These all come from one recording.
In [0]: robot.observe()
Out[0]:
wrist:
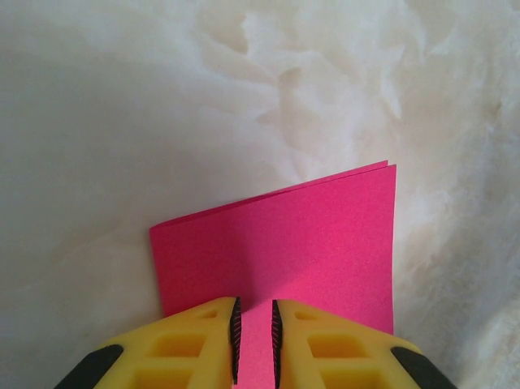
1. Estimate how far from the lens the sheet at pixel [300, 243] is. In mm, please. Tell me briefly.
Roughly 105 millimetres.
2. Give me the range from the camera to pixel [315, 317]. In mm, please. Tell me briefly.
Looks like 78 millimetres.
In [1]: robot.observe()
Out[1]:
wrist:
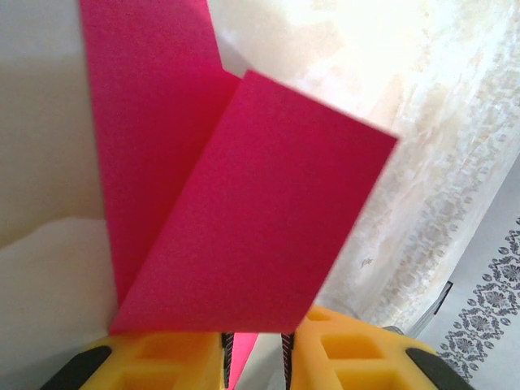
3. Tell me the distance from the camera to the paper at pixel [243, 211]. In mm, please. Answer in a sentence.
The paper at pixel [243, 211] sits about 60 millimetres away.
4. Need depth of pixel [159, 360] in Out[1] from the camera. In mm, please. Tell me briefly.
60 millimetres.
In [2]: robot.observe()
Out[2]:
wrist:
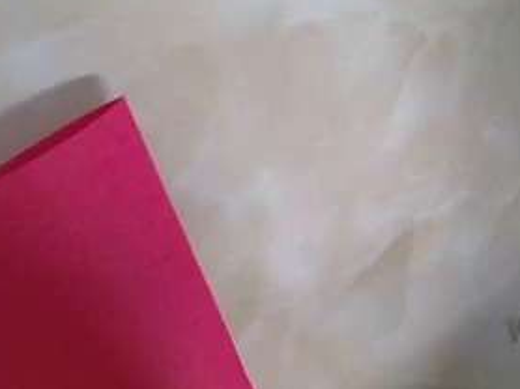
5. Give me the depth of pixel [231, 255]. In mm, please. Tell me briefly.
97 millimetres from the camera.
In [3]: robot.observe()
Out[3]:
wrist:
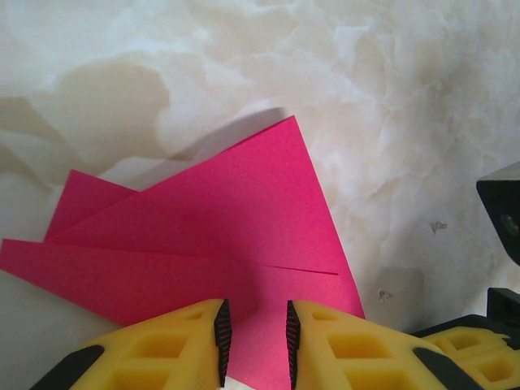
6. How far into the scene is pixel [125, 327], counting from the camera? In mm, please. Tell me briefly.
72 millimetres.
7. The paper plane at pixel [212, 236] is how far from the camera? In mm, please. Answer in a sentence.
I'd estimate 92 millimetres.
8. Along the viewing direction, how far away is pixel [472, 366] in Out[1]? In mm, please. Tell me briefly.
Looks like 614 millimetres.
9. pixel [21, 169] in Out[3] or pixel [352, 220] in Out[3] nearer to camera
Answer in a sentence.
Pixel [21, 169] in Out[3] sits closer.
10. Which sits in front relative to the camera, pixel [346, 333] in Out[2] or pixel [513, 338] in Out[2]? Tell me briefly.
Closer: pixel [346, 333] in Out[2]
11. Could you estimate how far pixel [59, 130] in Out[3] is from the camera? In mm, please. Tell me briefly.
Roughly 71 millimetres from the viewpoint.
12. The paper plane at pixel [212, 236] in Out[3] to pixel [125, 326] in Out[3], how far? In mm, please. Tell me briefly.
Straight line: 32 millimetres.
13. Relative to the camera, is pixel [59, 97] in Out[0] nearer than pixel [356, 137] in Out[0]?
Yep.
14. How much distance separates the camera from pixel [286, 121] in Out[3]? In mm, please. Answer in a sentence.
Its depth is about 103 millimetres.
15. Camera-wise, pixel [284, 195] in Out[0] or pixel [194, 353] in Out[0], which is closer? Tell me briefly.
Closer: pixel [194, 353] in Out[0]
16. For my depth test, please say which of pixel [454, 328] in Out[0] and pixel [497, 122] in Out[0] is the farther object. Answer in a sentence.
The farther one is pixel [454, 328] in Out[0].
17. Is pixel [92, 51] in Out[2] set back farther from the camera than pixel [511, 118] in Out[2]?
Nope.
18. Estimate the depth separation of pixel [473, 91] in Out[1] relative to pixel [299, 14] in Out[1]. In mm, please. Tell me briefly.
107 millimetres, approximately.
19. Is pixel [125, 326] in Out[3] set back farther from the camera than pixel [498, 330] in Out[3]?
Nope.
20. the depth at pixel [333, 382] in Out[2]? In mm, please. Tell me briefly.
About 115 millimetres.
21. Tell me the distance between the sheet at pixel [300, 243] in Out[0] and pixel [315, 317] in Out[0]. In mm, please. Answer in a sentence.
It's about 31 millimetres.
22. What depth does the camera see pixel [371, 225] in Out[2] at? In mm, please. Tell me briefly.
117 millimetres.
